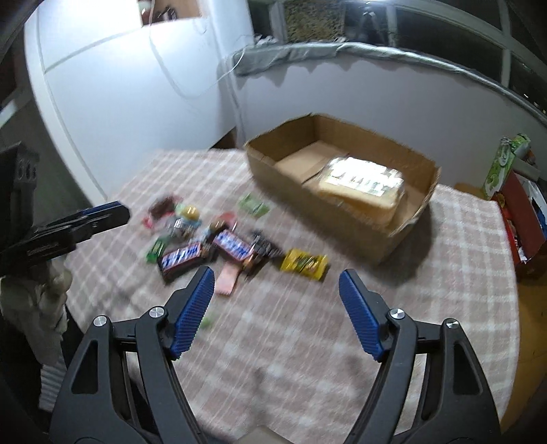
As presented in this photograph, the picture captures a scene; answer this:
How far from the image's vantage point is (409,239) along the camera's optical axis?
0.740 ft

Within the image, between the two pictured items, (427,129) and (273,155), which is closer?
(273,155)

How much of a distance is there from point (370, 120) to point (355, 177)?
0.510 metres

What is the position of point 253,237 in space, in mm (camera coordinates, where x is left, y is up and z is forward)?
(25, -26, 253)

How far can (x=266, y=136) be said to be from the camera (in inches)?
13.10

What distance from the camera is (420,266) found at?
19.9cm

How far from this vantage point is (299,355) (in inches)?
6.36

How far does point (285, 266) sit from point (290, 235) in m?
0.045

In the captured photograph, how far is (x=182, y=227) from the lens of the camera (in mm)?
274

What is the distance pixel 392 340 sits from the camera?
58mm

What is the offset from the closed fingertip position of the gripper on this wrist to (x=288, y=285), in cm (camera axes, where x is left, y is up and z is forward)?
(-1.3, -3.7, 8.7)

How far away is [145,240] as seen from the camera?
290mm

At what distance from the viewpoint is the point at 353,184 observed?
248 mm

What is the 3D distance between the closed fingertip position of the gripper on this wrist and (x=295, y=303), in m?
0.090

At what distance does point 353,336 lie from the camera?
0.539 feet

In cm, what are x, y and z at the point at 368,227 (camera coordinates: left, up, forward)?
(-8.5, -1.1, 18.0)

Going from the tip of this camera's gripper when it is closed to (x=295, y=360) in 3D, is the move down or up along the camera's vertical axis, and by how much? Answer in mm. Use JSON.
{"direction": "down", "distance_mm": 95}

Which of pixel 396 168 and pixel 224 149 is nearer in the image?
pixel 396 168

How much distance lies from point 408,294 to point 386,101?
62.5 centimetres

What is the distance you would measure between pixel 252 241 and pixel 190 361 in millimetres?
153

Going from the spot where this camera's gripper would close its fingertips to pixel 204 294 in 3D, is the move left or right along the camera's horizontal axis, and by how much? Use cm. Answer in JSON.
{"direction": "left", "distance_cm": 3.6}

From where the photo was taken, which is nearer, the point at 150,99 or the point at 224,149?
the point at 150,99

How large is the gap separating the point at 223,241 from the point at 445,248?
0.284m

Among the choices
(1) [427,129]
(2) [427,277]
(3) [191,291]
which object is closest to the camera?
(3) [191,291]

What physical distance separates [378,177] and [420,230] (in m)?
0.092

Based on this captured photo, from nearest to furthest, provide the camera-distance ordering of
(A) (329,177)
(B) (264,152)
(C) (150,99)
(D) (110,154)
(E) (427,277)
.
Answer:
(E) (427,277), (A) (329,177), (B) (264,152), (D) (110,154), (C) (150,99)

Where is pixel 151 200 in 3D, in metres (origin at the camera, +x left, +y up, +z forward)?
(0.243, 0.031, 0.363)
